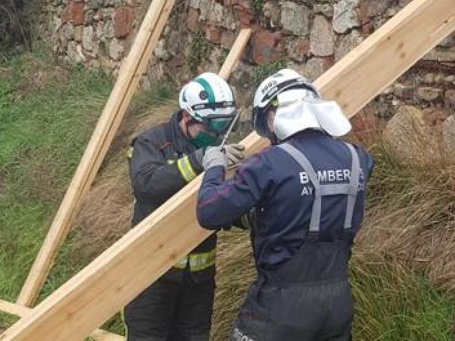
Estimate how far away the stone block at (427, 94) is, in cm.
447.7
